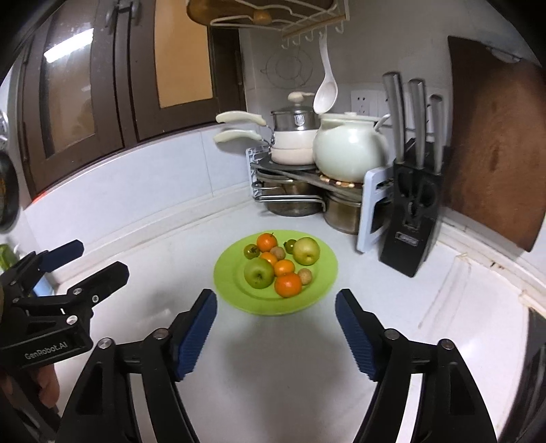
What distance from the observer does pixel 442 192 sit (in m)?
0.234

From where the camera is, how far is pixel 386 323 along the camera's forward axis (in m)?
0.262

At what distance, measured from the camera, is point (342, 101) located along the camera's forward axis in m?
0.481

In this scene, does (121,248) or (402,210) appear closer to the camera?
(402,210)

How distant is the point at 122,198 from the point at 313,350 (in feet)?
1.821

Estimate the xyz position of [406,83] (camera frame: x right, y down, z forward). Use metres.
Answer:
(0.298, -0.344, 0.315)

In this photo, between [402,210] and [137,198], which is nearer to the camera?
[402,210]

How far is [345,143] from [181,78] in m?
0.522

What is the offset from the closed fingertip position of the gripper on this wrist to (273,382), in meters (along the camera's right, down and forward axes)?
(-0.005, 0.145, 0.081)

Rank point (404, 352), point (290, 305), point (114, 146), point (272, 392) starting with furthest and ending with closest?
1. point (114, 146)
2. point (290, 305)
3. point (272, 392)
4. point (404, 352)

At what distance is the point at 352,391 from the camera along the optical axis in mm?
187

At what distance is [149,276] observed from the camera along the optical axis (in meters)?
0.392

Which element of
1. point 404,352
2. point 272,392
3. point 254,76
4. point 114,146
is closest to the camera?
point 404,352

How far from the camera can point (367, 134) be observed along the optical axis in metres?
0.311

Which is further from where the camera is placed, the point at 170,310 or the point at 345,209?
the point at 345,209

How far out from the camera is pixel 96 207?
0.402 meters

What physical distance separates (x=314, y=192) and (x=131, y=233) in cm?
50.3

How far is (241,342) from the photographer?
0.866 feet

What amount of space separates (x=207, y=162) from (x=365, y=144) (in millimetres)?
423

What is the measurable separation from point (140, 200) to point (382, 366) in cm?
59.8

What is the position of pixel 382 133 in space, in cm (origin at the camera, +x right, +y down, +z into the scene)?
(20.1, -19.0, 32.9)

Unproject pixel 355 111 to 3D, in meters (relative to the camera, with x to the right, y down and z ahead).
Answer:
(0.213, -0.331, 0.466)

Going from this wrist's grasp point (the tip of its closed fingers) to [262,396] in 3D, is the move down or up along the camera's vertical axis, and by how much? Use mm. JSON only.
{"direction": "down", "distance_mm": 156}

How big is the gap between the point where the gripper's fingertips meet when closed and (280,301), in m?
0.192

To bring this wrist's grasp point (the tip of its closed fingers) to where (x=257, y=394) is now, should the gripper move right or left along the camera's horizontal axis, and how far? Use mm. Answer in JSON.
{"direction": "left", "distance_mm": 24}

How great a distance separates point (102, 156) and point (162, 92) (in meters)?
0.251

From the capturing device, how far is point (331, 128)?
332 millimetres
